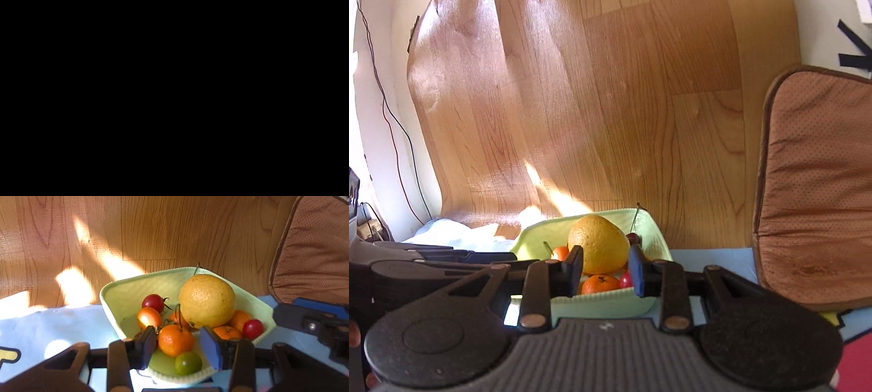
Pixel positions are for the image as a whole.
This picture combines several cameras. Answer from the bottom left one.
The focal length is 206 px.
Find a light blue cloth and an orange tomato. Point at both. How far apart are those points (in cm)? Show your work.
Light blue cloth: at (38, 330), depth ≈ 22.1 cm
Orange tomato: at (149, 318), depth ≈ 24.2 cm
Gap in the image plane ≈ 15.3 cm
Depth gap = 24.2 − 22.1 = 2.1 cm
Total distance = √(gap in the image plane² + depth gap²) = √(15.3² + 2.1²) = 15.4 cm
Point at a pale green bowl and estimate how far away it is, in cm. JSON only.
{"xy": [112, 292], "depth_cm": 25.7}
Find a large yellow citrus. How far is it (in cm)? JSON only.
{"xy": [207, 300], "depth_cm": 20.9}
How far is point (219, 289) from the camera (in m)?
0.213
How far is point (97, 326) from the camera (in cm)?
24.7
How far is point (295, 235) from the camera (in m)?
0.348
